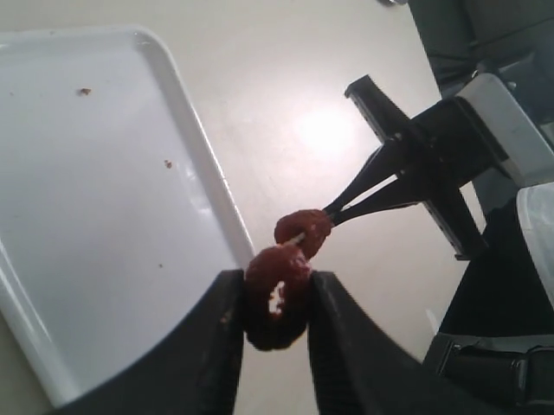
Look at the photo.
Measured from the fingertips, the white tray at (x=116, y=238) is 8.6in away.
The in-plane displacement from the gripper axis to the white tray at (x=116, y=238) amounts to 4.5in to the left and 2.7in down.
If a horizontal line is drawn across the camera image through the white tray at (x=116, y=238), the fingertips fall below it.
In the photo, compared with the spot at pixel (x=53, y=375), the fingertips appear higher.
